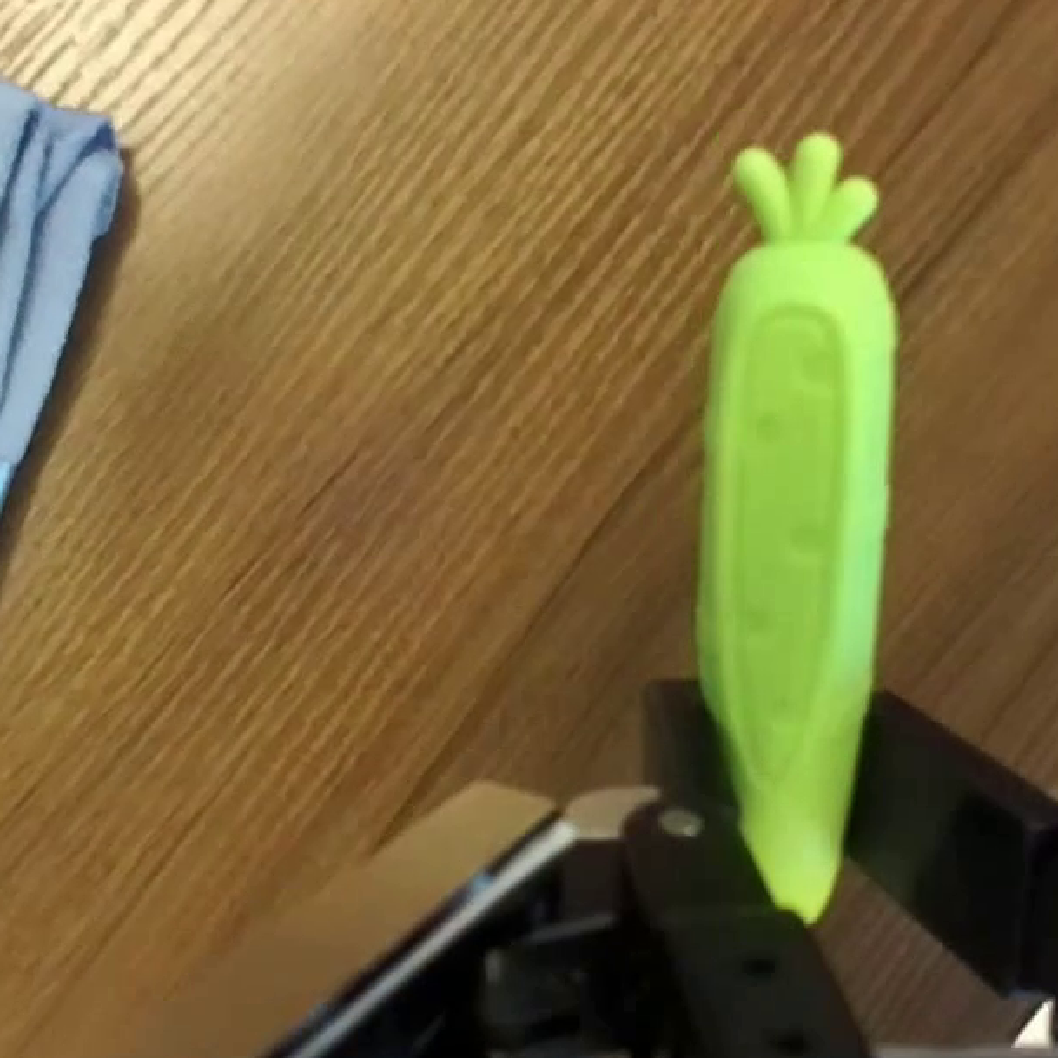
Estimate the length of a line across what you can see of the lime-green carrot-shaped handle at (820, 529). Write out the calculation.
Actual size ~ 2.1 cm
Opposite edges: (701, 522), (887, 533)
Size in pixels = sqrt((887 - 701)**2 + (533 - 522)**2) = 186 px
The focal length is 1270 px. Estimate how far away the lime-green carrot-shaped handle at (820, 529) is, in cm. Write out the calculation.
Depth = focal length * actual size / size in pixels = 1270 * 2.1 / 186 = 14.3 cm
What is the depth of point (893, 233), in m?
0.265
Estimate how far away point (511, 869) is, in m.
0.117
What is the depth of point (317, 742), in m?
0.259
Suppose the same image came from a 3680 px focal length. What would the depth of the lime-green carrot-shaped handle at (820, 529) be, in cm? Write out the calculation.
Depth = focal length * actual size / size in pixels = 3680 * 2.1 / 186 = 41.5 cm
